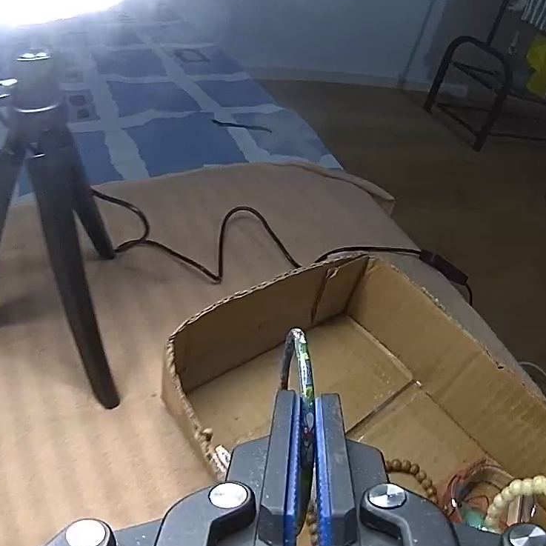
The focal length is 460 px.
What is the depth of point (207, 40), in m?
0.850
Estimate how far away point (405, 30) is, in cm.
168.3
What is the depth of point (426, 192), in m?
1.250
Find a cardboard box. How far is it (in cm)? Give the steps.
Pixel: (419, 389)
Opposite edges: (389, 459), (399, 271)
Size in pixels = √((399 − 389)² + (459 − 271)²) = 188 px
Actual size ≈ 12.5 cm
Depth = focal length × actual size / size in pixels = 460 × 12.5 / 188 = 30.6 cm
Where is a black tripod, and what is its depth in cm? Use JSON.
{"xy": [41, 141], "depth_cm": 18.6}
